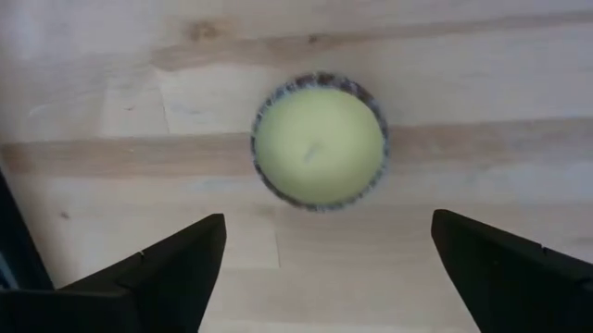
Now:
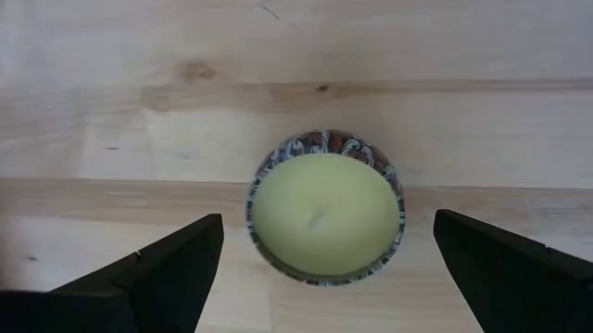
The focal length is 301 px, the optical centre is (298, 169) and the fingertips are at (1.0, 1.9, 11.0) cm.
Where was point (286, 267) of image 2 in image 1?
[287, 196]
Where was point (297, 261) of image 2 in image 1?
[296, 190]
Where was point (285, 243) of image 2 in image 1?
[285, 175]
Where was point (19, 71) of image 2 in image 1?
[43, 42]
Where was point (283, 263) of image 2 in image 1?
[284, 193]
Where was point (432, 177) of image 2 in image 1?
[414, 115]
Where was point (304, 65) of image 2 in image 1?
[296, 19]
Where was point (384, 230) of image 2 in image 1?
[369, 156]
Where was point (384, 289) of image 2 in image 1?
[372, 215]
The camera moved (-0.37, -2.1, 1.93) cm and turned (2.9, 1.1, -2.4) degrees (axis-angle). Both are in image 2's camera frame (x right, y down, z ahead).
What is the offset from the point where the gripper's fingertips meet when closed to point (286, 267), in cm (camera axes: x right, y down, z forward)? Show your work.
In image 1: (287, 196)
Lens distortion: small
Corrected for the turn = (287, 196) rotated by (-2.9, -1.1, 2.4) degrees = (280, 211)
Parallax in y = 211 - 267 = -56 px
Pixels from centre = 211 - 169 = 42 px
Depth = (focal length · move down - pixels from centre · move ahead) / parallax = (301 · (-2.1) - 42 · 1.93) / (-56) = (-632.1 - 81.06) / (-56) = -713.16 / (-56) = 12.7 cm
Right of the camera = (x - centre x) · depth / focal length = (286 - 298) · 12.7 / 301 = -0.5 cm
Down from the camera = (y - centre y) · depth / focal length = (267 - 169) · 12.7 / 301 = 4.1 cm
From the fingertips = (right, down, depth) - fingertips = (-0.5, 4.1, 12.7) - (1.0, 1.9, 11.0) = (-1.5, 2.2, 1.7) cm
Would closing now pinch that exact spot? no
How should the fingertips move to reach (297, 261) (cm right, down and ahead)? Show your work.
In image 1: (296, 190)
Lens distortion: small
Corrected for the turn = (296, 190) rotated by (-2.9, -1.1, 2.4) degrees = (289, 205)
Parallax in y = 205 - 261 = -56 px
Pixels from centre = 205 - 169 = 36 px
Depth = (focal length · move down - pixels from centre · move ahead) / parallax = (301 · (-2.1) - 36 · 1.93) / (-56) = (-632.1 - 69.48) / (-56) = -701.58 / (-56) = 12.5 cm
Right of the camera = (x - centre x) · depth / focal length = (297 - 298) · 12.5 / 301 = 0.0 cm
Down from the camera = (y - centre y) · depth / focal length = (261 - 169) · 12.5 / 301 = 3.8 cm
From the fingertips = (right, down, depth) - fingertips = (0.0, 3.8, 12.5) - (1.0, 1.9, 11.0) = (-1.0, 1.9, 1.5) cm
Would closing now pinch that exact spot? no
